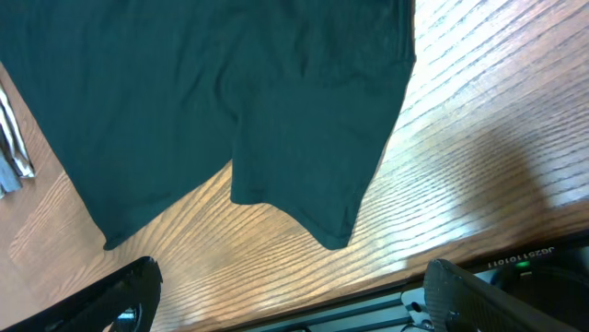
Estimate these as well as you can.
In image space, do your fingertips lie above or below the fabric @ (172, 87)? The fingertips appear below the fabric @ (172, 87) in the camera image.
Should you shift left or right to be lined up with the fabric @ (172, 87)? Going by the photo, left.
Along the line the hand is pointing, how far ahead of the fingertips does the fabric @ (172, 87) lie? 291mm or so.
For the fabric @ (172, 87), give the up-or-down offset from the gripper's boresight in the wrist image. Roughly 7mm up.
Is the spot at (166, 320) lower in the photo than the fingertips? Yes.
